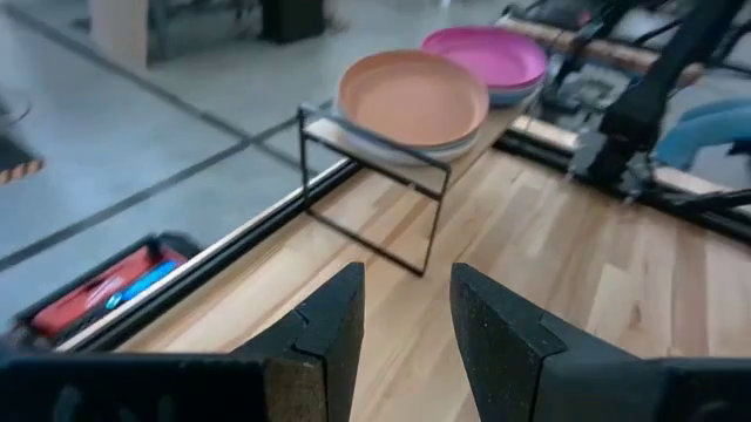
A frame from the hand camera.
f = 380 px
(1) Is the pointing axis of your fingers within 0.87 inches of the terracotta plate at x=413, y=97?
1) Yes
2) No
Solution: 2
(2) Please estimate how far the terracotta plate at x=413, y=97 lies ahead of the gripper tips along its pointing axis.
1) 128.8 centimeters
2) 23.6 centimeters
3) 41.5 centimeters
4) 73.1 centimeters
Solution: 3
